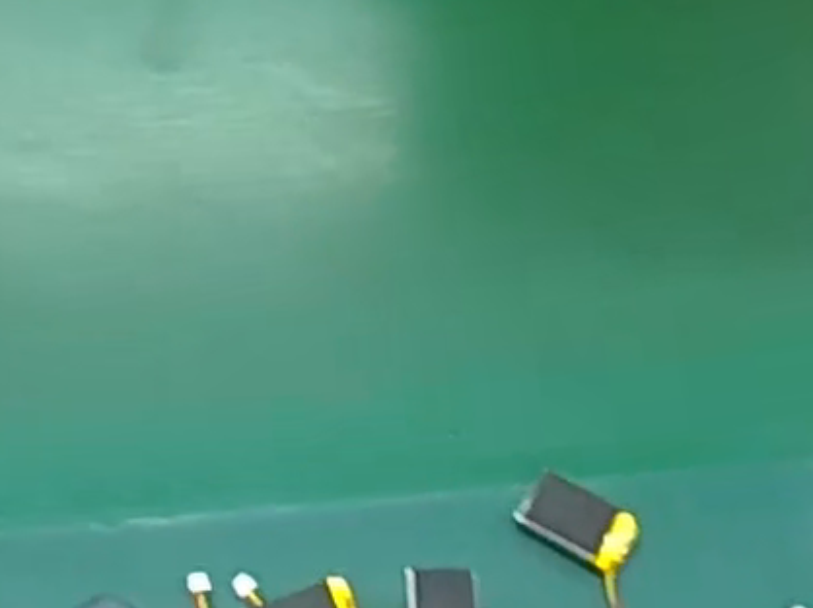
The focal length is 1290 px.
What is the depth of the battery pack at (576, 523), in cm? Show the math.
Opposite edges: (527, 495), (631, 552)
True size ≈ 3.6 cm
Size in the image = √((631 - 527)² + (552 - 495)²) = 119 px
Depth = focal length × true size / size in the image = 1290 × 3.6 / 119 = 39.0 cm
